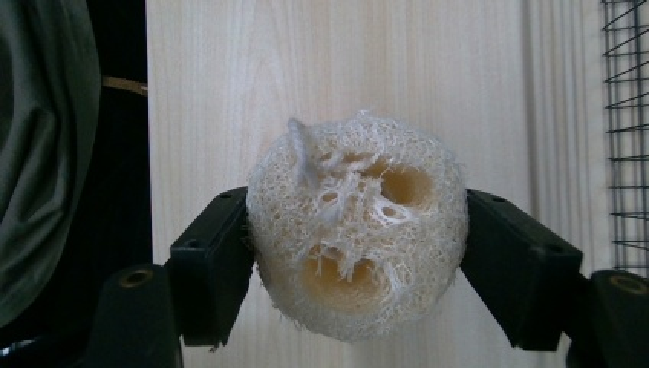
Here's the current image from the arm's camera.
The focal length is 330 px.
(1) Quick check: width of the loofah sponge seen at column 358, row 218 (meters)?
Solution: 0.049 m
